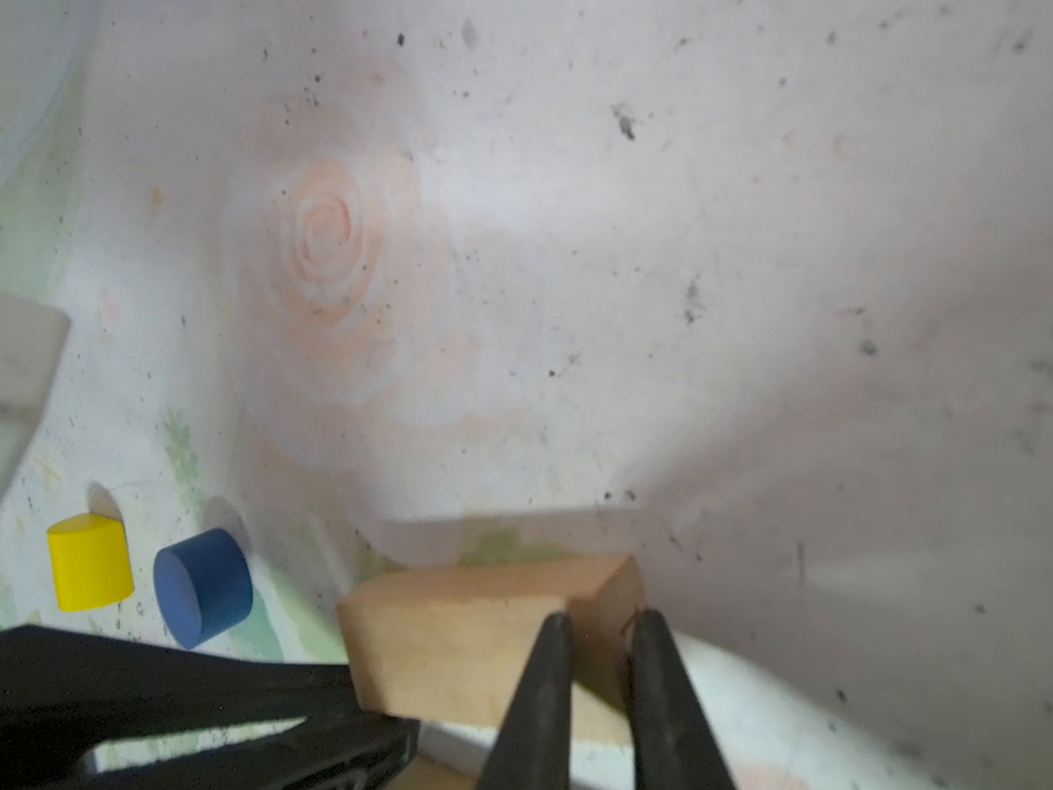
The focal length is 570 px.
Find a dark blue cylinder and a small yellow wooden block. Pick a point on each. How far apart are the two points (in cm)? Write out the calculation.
Dark blue cylinder: at (199, 571), depth ≈ 17.0 cm
Small yellow wooden block: at (440, 631), depth ≈ 11.3 cm
Gap across the image ≈ 9.0 cm
Depth gap = 17.0 − 11.3 = 5.7 cm
Total distance = √(gap across the image² + depth gap²) = √(9.0² + 5.7²) = 10.7 cm
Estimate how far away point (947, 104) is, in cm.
7.3
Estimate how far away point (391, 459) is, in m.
0.137
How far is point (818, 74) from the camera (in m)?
0.080
